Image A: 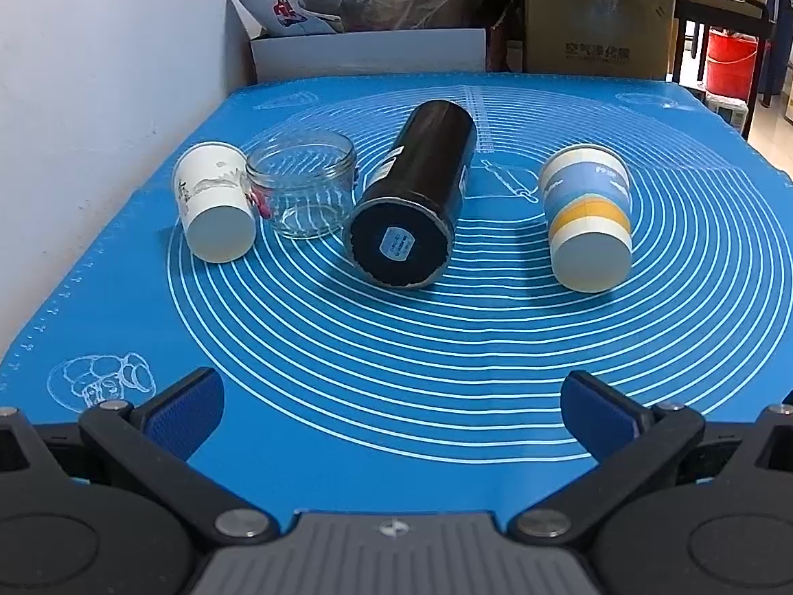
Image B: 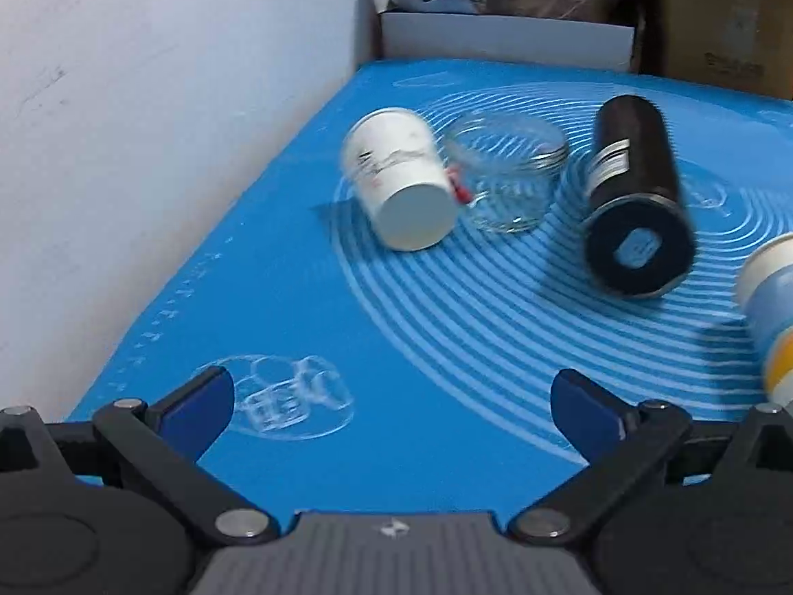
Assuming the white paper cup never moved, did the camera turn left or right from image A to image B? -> left
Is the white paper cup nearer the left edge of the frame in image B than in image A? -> no
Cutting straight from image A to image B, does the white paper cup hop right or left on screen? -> right
